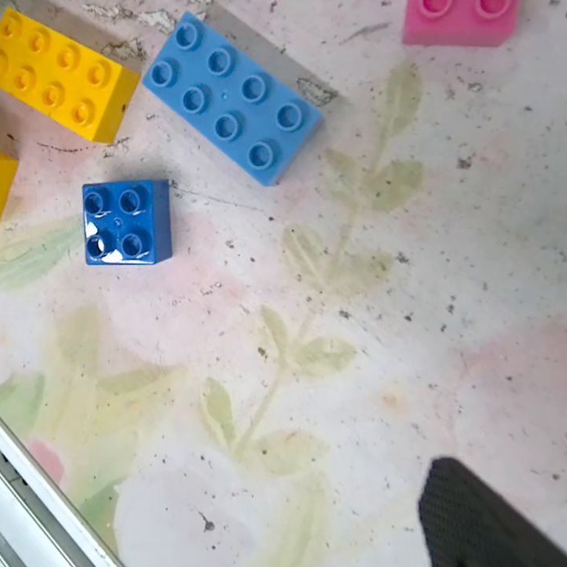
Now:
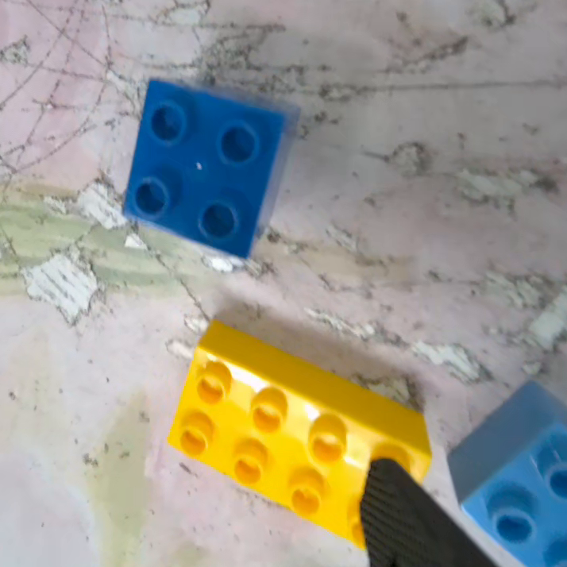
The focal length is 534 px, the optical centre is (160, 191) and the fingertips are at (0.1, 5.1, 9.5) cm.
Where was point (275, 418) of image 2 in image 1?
[45, 47]
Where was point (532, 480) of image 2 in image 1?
[175, 51]
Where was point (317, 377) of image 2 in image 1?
[81, 38]
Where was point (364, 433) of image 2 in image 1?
[99, 58]
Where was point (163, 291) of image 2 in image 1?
[2, 10]
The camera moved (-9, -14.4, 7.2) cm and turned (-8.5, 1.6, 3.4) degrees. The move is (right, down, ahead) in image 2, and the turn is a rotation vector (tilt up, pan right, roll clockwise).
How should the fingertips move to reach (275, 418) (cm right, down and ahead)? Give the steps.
Same point in image 1: (45, 47)
Lens distortion: small
Corrected for the turn = (45, 47) rotated by (8.5, -1.6, -3.4) degrees = (11, -35)
Parallax in y = -35 - 418 = -453 px
Pixels from centre = -35 - 191 = -226 px
Depth = (focal length × move down - pixels from centre × move ahead) / parallax = (534 × (-14.4) - (-226) × 7.2) / (-453) = (-7689.6 - (-1627.2)) / (-453) = -6062.4 / (-453) = 13.4 cm
Right of the camera ≈ 2.9 cm
Down from the camera ≈ 5.3 cm
From the fingertips = (right, down, depth) - fingertips = (2.9, 5.3, 13.4) - (0.1, 5.1, 9.5) = (2.8, 0.2, 3.9) cm
Would the fingertips close on that exact spot? no
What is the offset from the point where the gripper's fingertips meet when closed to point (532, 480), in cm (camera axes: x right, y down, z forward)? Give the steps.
Same point in image 1: (175, 51)
Lens distortion: small
Corrected for the turn = (175, 51) rotated by (8.5, -1.6, -3.4) degrees = (149, -38)
Parallax in y = -38 - 480 = -518 px
Pixels from centre = -38 - 191 = -229 px
Depth = (focal length × move down - pixels from centre × move ahead) / parallax = (534 × (-14.4) - (-229) × 7.2) / (-518) = (-7689.6 - (-1648.8)) / (-518) = -6040.8 / (-518) = 11.7 cm
Right of the camera ≈ 8.2 cm
Down from the camera ≈ 5.9 cm
From the fingertips = (right, down, depth) - fingertips = (8.2, 5.9, 11.7) - (0.1, 5.1, 9.5) = (8.1, 0.8, 2.2) cm
Would the fingertips close on that exact spot? no
